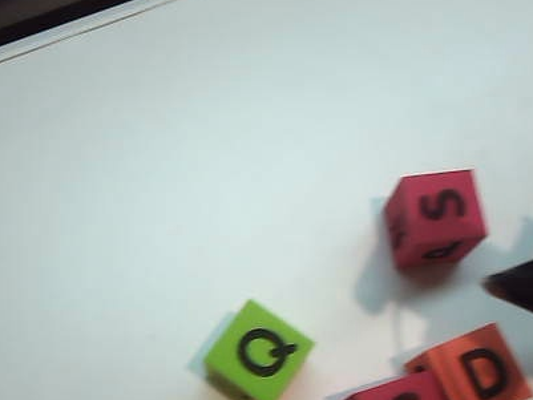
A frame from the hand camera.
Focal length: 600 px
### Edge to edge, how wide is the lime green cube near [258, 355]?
Probably around 5.3 cm.

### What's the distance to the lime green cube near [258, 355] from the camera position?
It's roughly 37.2 cm from the lens.

